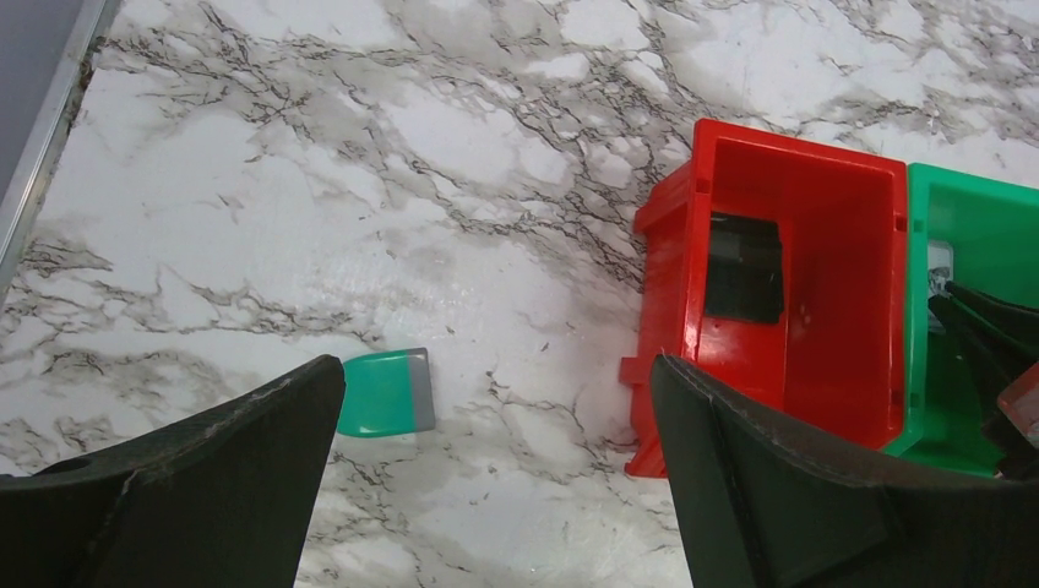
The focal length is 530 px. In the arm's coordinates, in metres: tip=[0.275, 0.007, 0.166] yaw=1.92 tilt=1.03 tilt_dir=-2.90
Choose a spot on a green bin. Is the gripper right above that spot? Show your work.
Green bin: pixel (972, 213)
Spot straight below the gripper: (460, 375)
Gap right in the picture ≈ 0.287 m
Gap up in the picture ≈ 0.092 m
Picture right, in the arm's axes = (cos(yaw), sin(yaw)) = (cos(1.92), sin(1.92)) = (-0.342, 0.940)
Picture up, in the arm's axes = (-sin(yaw), cos(yaw)) = (-0.940, -0.342)
Move = gap right * picture right + gap up * picture up = 0.287 * (-0.342, 0.940) + 0.092 * (-0.940, -0.342) = (-0.185, 0.238) m
Goal = tip + move = (0.275, 0.007) + (-0.185, 0.238) = (0.090, 0.245) m
Distance to move = sqrt((-0.185)^2 + 0.238^2) = 0.301 m
Lined up (within 0.02 m)? 0.301 >= 0.02, so no
